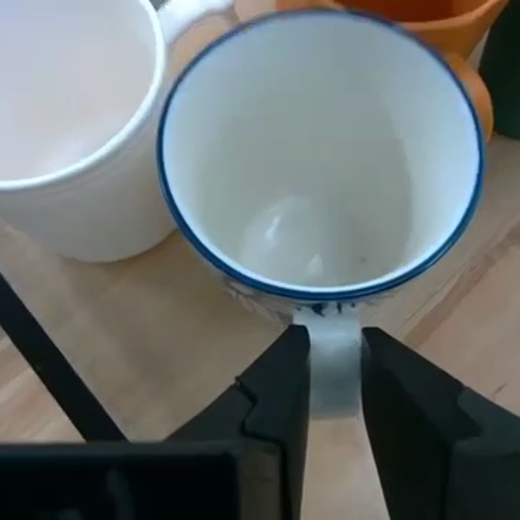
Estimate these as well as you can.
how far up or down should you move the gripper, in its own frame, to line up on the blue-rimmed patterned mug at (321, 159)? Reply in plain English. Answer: In the end effector's frame, the vertical correction needed to align with the blue-rimmed patterned mug at (321, 159) is 3.4 centimetres up.
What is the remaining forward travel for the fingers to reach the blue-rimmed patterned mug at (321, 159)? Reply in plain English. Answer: Projected onto the approach axis, the distance from the fingertips to the blue-rimmed patterned mug at (321, 159) comes to 6.7 centimetres.
